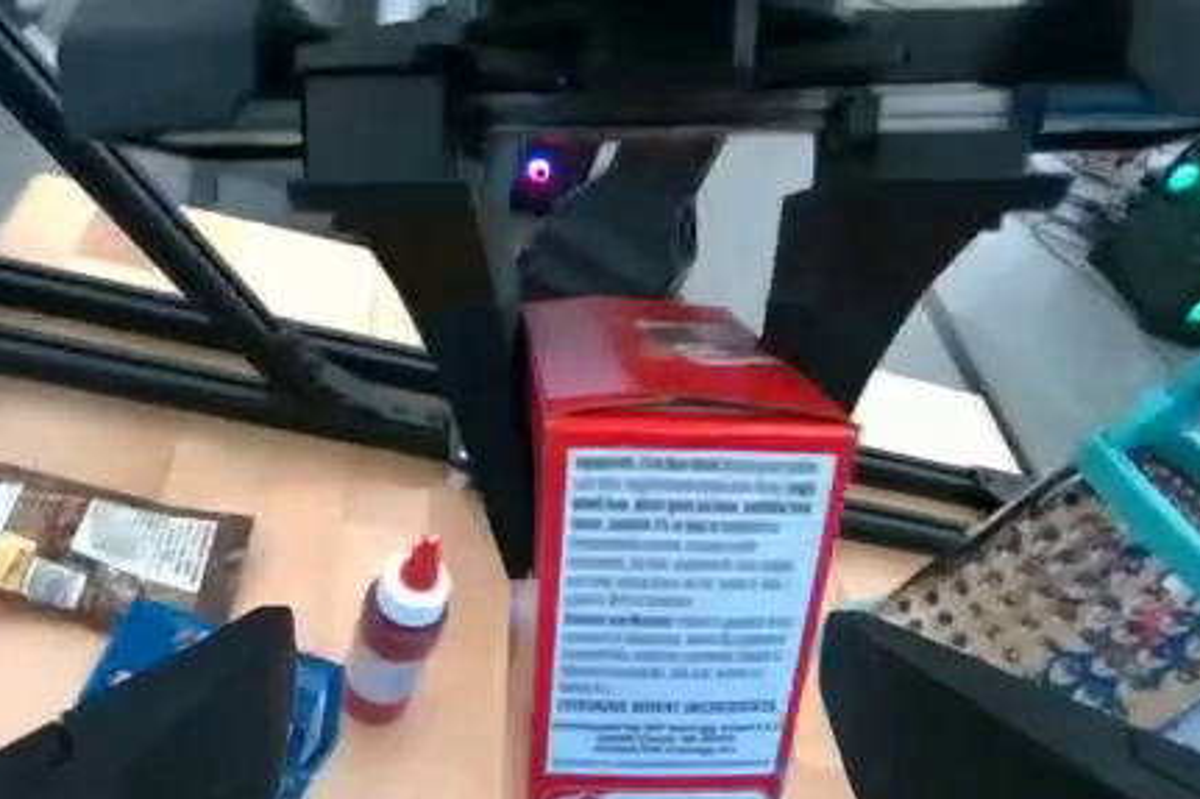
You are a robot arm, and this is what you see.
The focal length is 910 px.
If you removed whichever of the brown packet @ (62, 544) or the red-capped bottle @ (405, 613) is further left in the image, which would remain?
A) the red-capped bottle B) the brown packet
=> A
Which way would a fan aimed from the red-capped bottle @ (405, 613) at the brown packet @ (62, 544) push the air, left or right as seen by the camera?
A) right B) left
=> B
